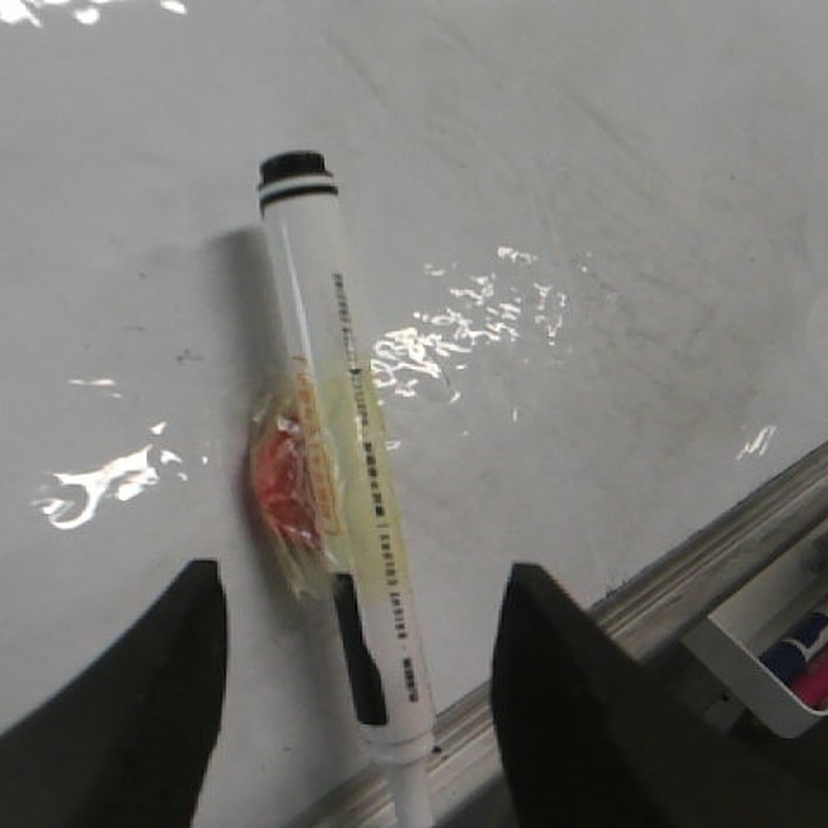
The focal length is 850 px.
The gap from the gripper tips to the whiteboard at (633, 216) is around 18 centimetres.
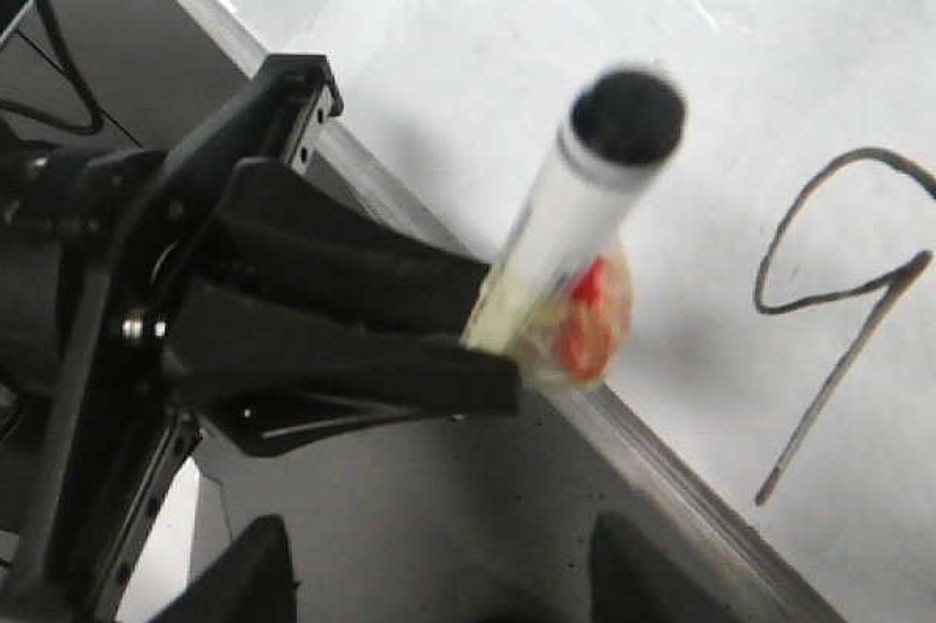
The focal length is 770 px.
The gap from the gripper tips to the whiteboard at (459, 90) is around 21 centimetres.
